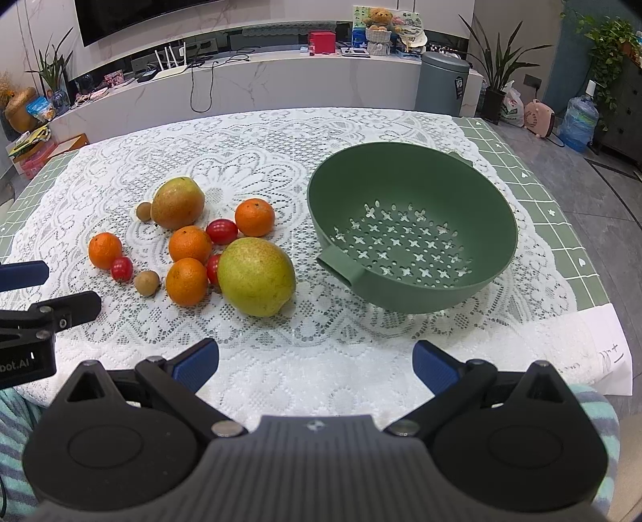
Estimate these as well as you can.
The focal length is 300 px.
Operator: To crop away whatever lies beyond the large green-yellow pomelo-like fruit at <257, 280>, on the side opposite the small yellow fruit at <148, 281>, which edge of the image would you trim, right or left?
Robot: Right
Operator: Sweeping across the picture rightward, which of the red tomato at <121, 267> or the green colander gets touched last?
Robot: The green colander
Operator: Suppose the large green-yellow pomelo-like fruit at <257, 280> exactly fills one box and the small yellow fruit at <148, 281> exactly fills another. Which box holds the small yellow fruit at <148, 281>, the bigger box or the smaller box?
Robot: The smaller box
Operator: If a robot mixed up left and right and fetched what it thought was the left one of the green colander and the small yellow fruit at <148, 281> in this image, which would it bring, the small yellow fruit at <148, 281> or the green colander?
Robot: The green colander
